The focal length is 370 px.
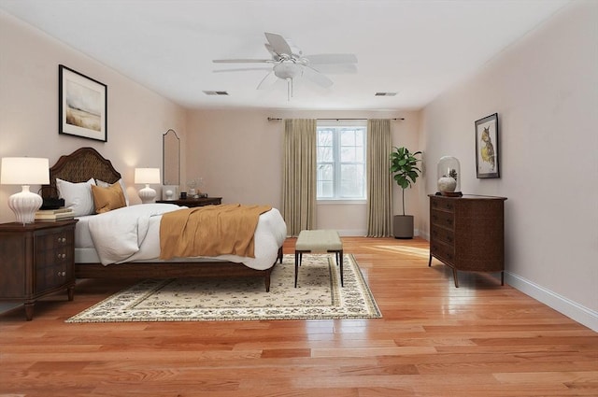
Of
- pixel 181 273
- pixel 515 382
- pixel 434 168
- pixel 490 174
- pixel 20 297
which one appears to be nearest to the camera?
pixel 515 382

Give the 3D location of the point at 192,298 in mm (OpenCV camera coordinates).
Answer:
(-989, 933, 3488)

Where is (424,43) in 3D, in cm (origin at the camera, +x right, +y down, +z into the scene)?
(132, -163, 392)

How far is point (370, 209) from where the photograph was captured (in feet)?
24.4

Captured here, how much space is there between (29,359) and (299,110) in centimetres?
612

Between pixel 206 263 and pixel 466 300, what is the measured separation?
2434 millimetres

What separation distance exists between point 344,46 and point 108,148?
3.15m

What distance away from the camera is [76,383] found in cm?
198

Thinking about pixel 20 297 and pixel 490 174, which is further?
pixel 490 174

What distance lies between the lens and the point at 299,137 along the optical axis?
7.41m

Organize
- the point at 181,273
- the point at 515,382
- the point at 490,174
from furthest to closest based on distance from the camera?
1. the point at 490,174
2. the point at 181,273
3. the point at 515,382

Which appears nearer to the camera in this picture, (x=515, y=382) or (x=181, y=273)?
(x=515, y=382)

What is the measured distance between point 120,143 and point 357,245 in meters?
4.01

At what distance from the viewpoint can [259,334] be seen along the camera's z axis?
2633mm

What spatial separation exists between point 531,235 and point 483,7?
211 cm

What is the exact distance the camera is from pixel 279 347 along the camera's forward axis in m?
2.41

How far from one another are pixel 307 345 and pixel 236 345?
468mm

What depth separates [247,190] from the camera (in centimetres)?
753

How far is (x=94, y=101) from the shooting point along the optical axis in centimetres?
439

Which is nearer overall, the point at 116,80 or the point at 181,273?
the point at 181,273

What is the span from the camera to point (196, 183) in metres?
7.08

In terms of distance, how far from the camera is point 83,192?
3930 mm

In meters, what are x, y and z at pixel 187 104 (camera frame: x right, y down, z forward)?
(-2.07, -1.75, 6.93)
